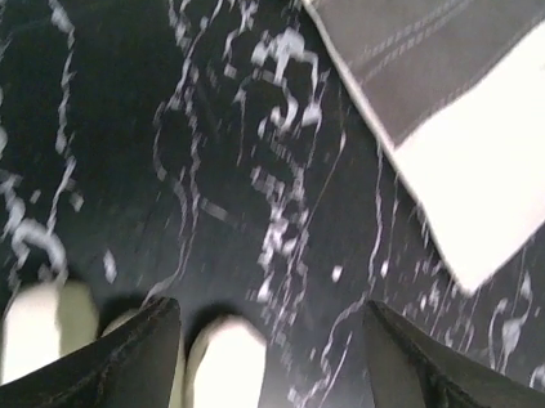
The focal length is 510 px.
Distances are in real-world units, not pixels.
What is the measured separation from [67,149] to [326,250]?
0.389 feet

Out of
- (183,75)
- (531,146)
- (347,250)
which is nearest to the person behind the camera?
(183,75)

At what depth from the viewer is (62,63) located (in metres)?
0.191

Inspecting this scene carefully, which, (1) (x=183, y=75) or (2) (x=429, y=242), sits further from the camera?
(2) (x=429, y=242)

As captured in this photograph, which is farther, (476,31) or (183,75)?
(476,31)

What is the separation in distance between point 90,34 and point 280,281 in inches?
4.96

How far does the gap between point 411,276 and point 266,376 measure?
0.089 m

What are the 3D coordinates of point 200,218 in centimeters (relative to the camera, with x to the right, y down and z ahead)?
(-3.0, 0.6, 21.2)

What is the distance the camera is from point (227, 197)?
0.709 ft

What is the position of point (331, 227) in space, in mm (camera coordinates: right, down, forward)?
(28, 11, 235)

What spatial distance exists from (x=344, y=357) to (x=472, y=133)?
0.128 m

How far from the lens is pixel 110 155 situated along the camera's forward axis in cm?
19.8

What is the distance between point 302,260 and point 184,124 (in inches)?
3.12

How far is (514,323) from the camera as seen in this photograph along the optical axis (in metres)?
0.282

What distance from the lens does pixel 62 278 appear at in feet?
0.633

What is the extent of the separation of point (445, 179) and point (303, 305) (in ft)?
0.311

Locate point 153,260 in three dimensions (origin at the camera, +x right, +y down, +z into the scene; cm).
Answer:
(-4.8, 2.3, 20.6)

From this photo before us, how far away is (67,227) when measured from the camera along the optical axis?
0.193 metres

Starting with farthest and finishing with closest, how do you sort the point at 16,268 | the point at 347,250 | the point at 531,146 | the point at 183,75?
the point at 531,146 → the point at 347,250 → the point at 183,75 → the point at 16,268

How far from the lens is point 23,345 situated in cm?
17.2

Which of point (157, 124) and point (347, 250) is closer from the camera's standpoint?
point (157, 124)

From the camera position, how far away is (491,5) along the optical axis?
0.824 feet

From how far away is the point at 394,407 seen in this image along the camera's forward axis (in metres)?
0.107
